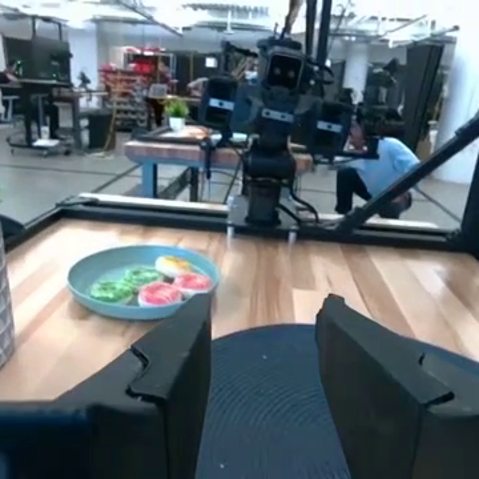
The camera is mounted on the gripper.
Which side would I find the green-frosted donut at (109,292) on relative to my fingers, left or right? Left!
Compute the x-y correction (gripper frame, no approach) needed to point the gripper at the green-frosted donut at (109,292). In the end effector's frame, pointing the fingers straight at the green-frosted donut at (109,292) calls for a shift of 149 mm left and 162 mm down.
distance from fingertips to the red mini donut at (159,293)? Around 401 mm to the red mini donut at (159,293).
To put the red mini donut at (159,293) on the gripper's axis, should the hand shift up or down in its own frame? To aim directly at the red mini donut at (159,293), the end effector must shift, in its own frame, down.
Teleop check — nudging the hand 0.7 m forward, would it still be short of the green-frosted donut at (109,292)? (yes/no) no
